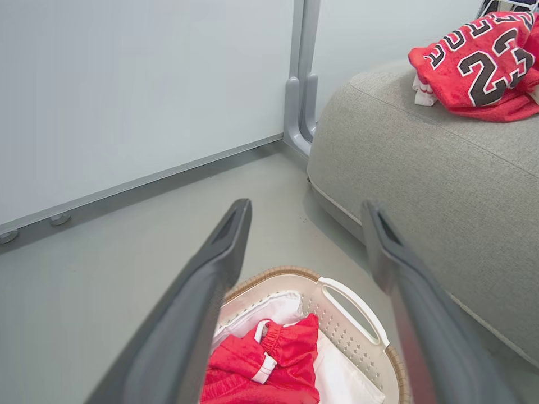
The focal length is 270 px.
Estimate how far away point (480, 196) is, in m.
0.34
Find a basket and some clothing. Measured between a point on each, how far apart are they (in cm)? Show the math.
Basket: pixel (369, 351), depth ≈ 34.4 cm
Clothing: pixel (501, 55), depth ≈ 32.8 cm
Gap across the image ≈ 40.5 cm
Depth gap = 34.4 - 32.8 = 1.6 cm
Distance = √(gap across the image² + depth gap²) = √(40.5² + 1.6²) = 40.5 cm
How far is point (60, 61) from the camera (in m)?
0.39
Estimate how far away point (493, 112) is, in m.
0.35
